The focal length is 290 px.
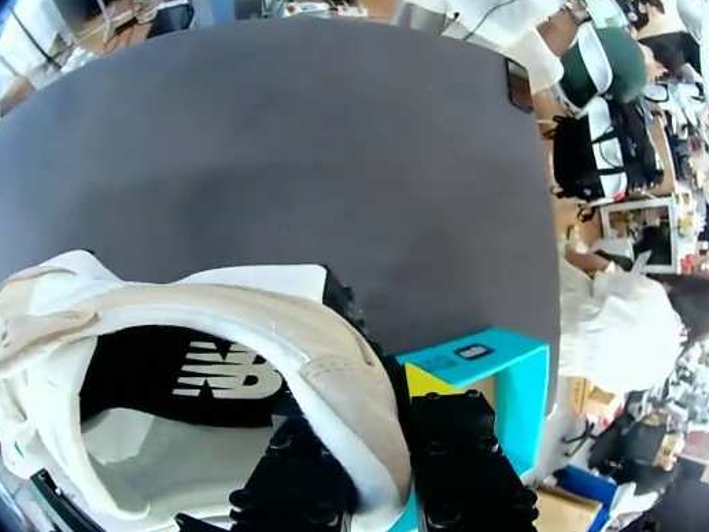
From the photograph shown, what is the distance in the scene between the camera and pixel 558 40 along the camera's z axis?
1313 mm

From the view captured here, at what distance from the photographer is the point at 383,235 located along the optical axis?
455 mm

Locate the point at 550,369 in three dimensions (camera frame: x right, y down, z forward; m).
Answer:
(0.485, 0.271, 0.577)

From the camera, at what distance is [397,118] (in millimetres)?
455

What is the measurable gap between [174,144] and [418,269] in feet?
1.48

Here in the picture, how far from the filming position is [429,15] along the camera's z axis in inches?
21.77

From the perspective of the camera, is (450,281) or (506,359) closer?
(506,359)

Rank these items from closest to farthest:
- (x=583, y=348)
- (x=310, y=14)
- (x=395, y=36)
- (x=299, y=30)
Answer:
1. (x=299, y=30)
2. (x=395, y=36)
3. (x=583, y=348)
4. (x=310, y=14)

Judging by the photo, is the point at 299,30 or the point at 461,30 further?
the point at 461,30

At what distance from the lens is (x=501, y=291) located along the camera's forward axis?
20.42 inches

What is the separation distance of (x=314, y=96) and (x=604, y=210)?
8.024ft

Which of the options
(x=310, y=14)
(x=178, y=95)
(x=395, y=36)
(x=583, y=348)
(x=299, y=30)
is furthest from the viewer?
(x=310, y=14)

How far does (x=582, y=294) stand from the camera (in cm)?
76.6

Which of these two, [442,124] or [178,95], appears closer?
[178,95]

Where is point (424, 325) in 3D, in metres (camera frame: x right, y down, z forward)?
(0.118, 0.103, 0.478)

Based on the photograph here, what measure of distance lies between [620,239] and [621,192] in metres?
1.25

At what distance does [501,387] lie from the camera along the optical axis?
50.6 centimetres

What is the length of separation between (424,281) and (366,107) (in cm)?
31.3

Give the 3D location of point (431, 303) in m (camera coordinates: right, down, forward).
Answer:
(0.130, 0.065, 0.479)

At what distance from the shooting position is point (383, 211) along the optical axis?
45.3 centimetres

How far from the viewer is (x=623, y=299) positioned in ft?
1.85

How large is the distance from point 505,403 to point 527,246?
1.112ft

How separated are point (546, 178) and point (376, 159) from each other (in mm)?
428
